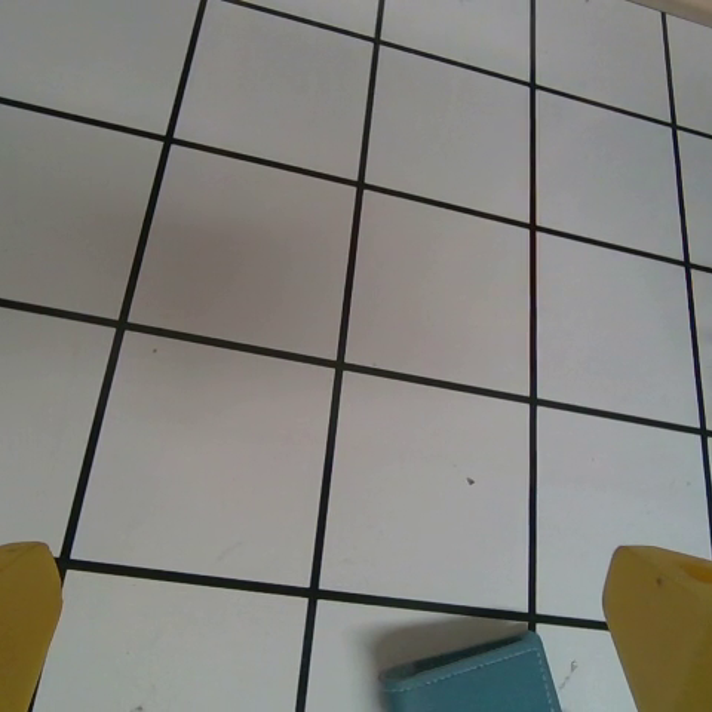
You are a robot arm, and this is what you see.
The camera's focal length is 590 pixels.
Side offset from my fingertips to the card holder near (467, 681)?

right by 2.2 inches

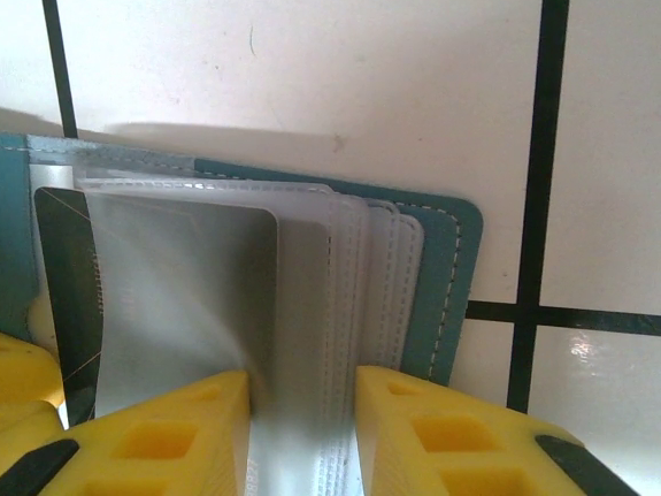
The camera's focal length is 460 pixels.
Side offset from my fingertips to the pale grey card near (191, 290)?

left by 0.9 inches

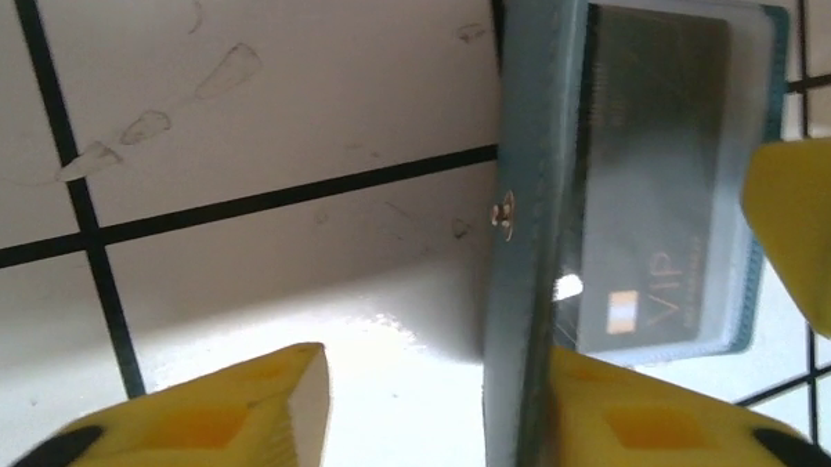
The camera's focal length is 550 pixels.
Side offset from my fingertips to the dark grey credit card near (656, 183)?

right by 2.4 inches

